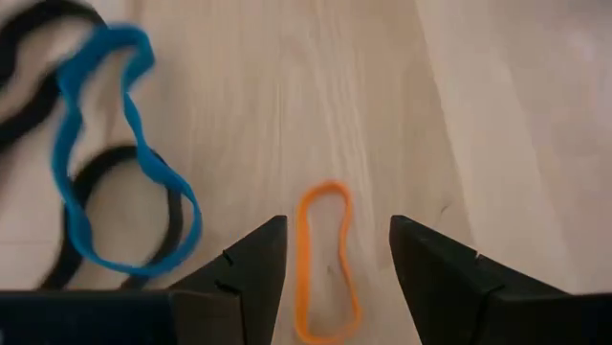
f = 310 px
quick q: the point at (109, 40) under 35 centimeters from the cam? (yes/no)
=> Yes.
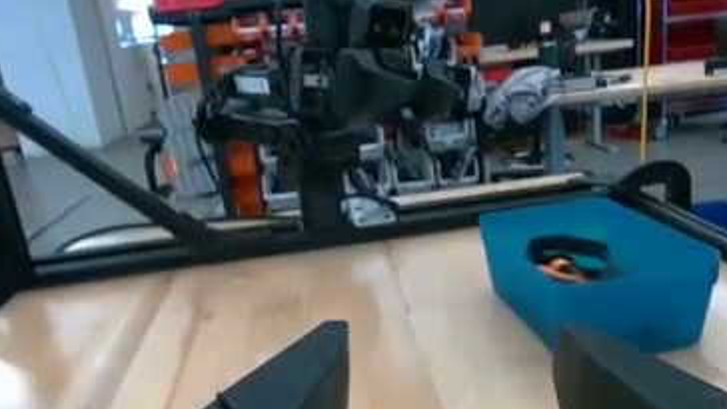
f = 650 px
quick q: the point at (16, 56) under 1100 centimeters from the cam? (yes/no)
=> Yes.
